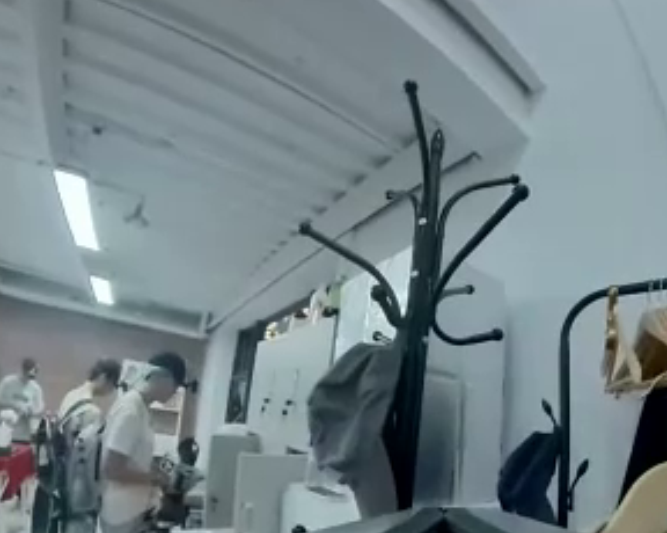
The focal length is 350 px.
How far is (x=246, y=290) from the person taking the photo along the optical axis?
432.7 cm

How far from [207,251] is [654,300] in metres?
3.767

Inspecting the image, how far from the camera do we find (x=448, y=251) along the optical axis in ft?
4.893

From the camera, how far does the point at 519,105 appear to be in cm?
132.4

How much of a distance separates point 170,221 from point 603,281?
10.814 feet

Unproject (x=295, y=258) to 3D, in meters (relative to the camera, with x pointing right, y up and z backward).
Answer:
(-0.331, 0.073, -3.130)

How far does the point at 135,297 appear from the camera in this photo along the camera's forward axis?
16.712ft

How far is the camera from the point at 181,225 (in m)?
3.262

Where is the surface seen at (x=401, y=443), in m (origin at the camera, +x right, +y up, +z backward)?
(0.082, -0.232, -0.415)

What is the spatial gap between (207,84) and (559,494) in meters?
2.173

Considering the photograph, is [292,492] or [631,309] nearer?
[631,309]

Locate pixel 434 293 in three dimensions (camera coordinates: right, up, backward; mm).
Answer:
(148, -37, -504)

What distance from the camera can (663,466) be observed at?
14.3 centimetres

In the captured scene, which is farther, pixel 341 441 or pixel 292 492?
pixel 292 492

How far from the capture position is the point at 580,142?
3.465 feet

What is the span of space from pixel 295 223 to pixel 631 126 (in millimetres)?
2467

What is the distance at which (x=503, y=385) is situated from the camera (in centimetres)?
97.8

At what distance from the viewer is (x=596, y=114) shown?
1.026 meters

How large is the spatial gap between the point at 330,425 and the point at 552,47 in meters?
1.832

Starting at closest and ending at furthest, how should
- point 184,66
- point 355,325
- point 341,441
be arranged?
point 341,441, point 355,325, point 184,66

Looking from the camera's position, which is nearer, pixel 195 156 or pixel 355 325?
pixel 355 325

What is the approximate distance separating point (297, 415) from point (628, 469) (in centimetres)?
109.8

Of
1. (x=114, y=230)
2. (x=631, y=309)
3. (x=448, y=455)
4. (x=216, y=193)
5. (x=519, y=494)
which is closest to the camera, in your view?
(x=519, y=494)
